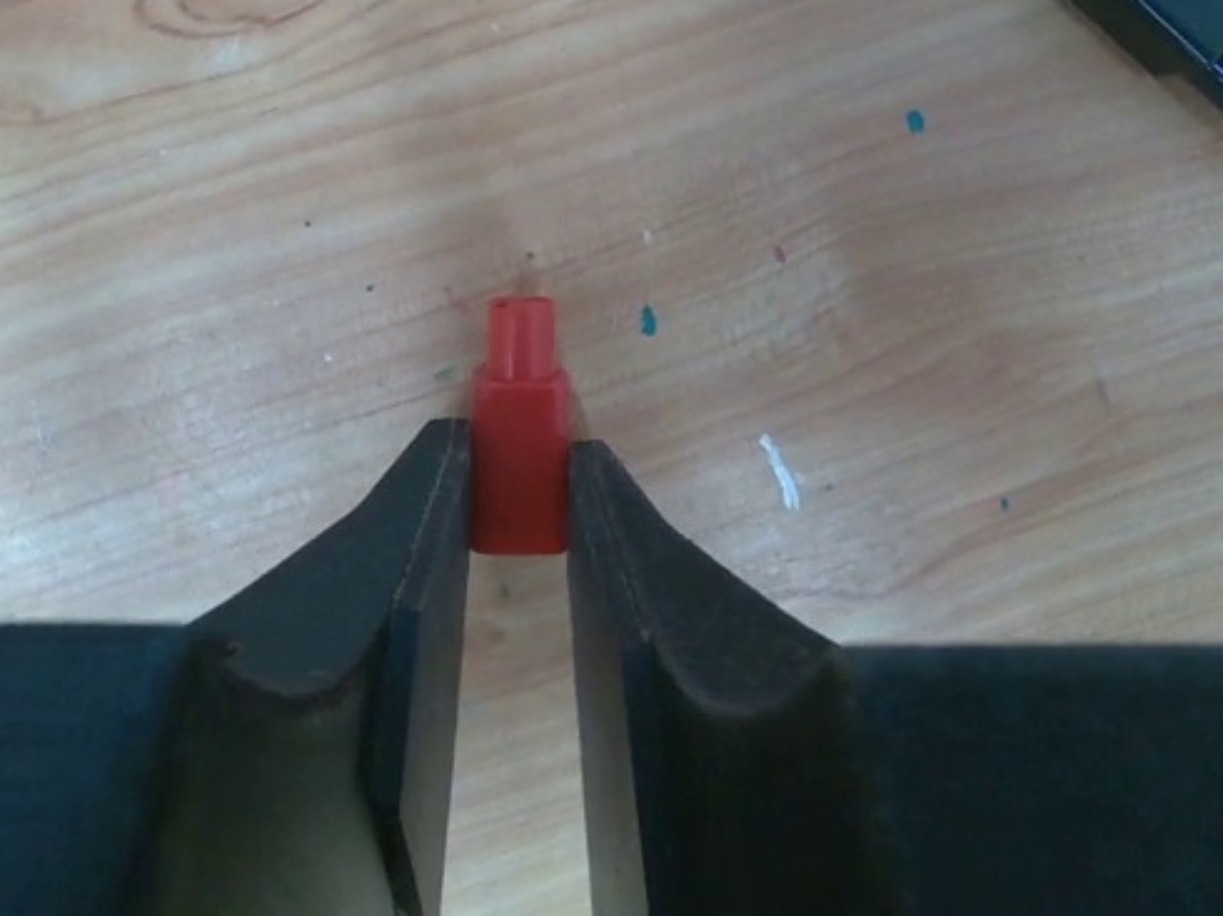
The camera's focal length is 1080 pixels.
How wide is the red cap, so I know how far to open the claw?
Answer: 1.3 centimeters
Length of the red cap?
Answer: 3.4 centimeters
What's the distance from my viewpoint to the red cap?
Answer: 14.2 centimeters
